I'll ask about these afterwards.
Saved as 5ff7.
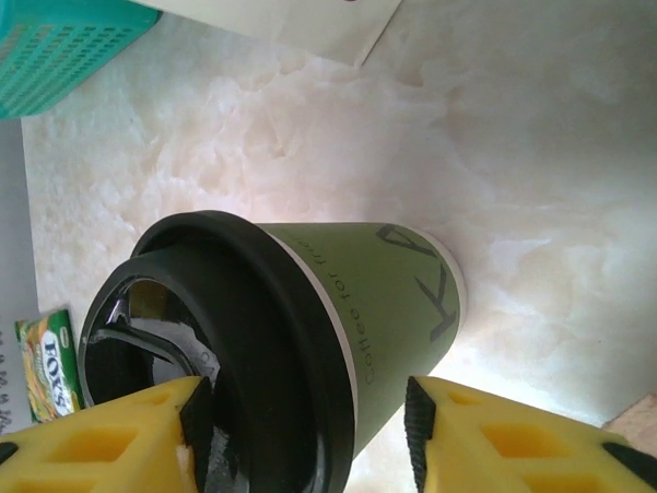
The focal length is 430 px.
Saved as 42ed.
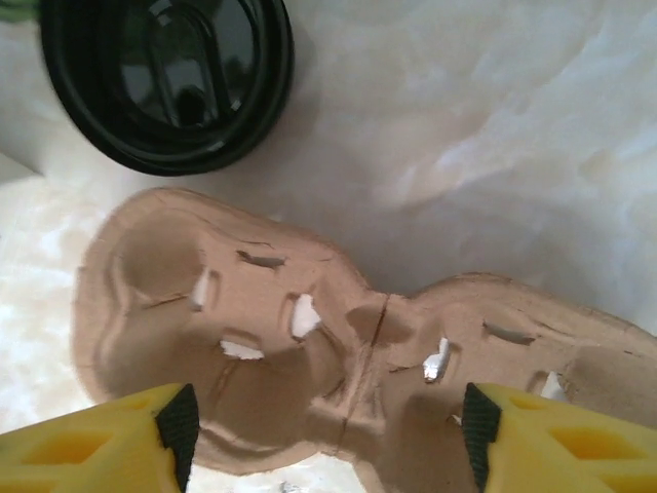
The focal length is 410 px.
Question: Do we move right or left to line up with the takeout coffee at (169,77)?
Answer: left

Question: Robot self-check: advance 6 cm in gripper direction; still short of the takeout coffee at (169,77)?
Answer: yep

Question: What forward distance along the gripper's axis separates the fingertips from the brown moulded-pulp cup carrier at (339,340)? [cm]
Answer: about 6.2 cm

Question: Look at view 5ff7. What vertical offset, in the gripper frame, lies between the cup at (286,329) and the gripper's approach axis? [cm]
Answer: 1.5 cm up

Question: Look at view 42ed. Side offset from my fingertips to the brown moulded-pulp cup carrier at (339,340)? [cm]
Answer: 0.4 cm right

